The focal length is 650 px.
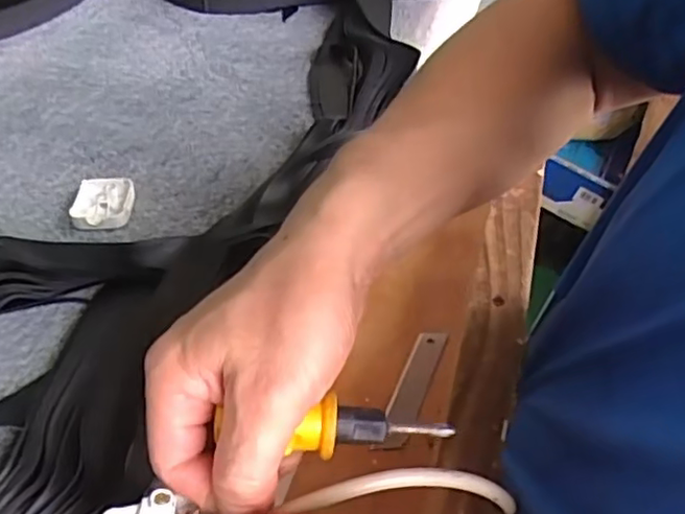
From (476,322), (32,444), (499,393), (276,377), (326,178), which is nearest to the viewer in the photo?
(276,377)

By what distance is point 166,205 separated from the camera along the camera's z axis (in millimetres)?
463

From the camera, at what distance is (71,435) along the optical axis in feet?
1.006

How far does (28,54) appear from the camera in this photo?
626 mm

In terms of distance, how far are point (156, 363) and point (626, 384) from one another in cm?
18.0

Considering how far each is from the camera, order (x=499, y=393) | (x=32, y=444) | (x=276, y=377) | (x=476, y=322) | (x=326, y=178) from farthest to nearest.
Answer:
(x=476, y=322) > (x=499, y=393) > (x=32, y=444) > (x=326, y=178) > (x=276, y=377)

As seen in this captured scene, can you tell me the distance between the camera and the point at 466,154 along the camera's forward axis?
30.4cm

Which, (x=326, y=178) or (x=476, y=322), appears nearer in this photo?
(x=326, y=178)

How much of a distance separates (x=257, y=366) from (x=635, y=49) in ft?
0.770

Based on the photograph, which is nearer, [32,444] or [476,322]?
[32,444]

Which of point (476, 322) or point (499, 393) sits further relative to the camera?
point (476, 322)

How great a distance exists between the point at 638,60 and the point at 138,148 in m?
0.366

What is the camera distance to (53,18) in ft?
2.239

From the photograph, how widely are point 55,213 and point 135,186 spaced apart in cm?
5.8

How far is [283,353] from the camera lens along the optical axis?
230mm

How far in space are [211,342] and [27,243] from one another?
210 mm

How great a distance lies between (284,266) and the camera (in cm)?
24.4

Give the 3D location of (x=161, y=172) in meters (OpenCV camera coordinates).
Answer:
(-0.137, -0.064, 0.492)

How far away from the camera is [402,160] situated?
280 millimetres

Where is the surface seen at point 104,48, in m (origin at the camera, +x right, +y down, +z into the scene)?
(-0.234, -0.205, 0.639)

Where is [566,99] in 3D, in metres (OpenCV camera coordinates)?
(0.118, -0.083, 0.343)

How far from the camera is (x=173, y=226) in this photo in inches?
17.55

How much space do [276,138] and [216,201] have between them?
9.3 centimetres
